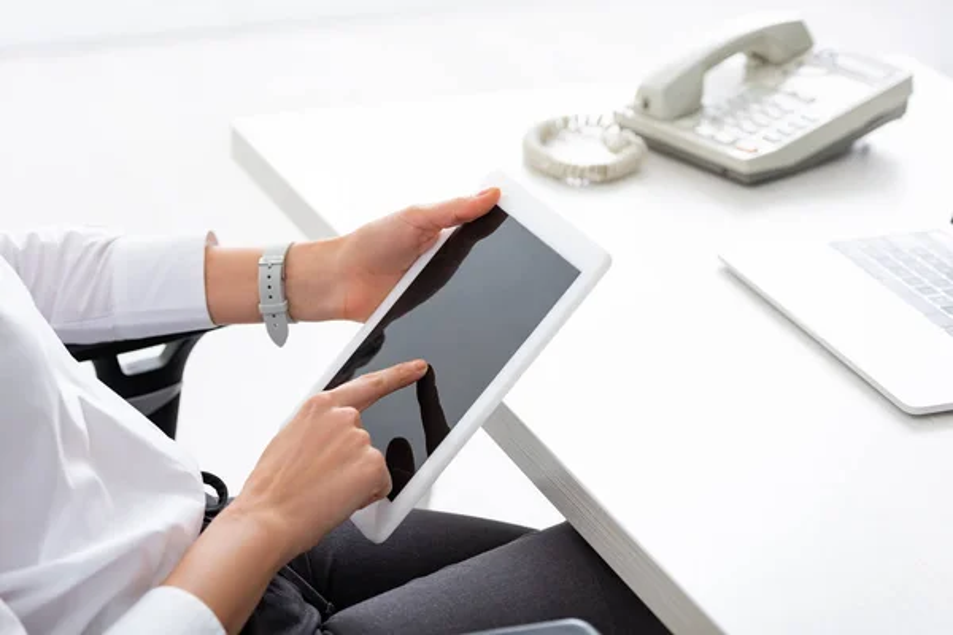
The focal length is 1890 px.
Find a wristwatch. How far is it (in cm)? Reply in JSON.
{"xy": [273, 292], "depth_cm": 133.0}
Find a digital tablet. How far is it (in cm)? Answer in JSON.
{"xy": [462, 335], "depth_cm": 117.4}
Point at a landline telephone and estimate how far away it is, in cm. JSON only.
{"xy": [750, 113], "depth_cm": 148.3}
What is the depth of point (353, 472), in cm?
113.5
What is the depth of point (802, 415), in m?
1.17
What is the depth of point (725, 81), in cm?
157.1
